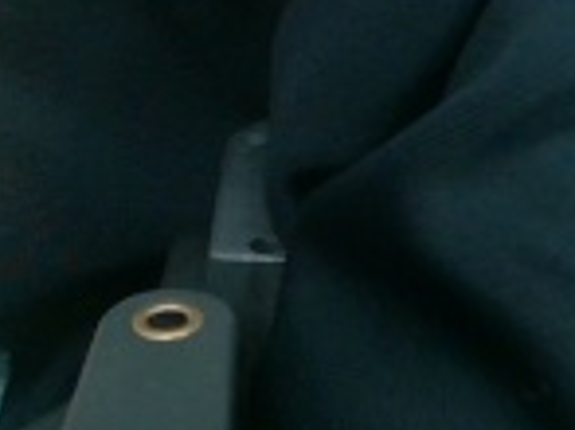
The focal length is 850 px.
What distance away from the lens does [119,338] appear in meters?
0.072

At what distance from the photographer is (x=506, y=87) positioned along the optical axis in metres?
0.070

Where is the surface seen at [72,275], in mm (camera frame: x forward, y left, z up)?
(118, 30, -8)

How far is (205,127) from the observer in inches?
4.17

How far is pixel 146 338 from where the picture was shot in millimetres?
72

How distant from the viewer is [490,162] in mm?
71

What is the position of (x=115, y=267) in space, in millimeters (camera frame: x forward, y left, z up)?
(116, 23, -7)

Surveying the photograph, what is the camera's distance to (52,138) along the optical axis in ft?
0.376

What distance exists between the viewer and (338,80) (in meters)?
0.081

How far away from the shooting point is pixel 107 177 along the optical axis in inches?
4.42

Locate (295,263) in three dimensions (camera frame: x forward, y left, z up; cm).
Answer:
(7.9, -0.1, -0.4)

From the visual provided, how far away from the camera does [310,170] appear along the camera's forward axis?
0.084m
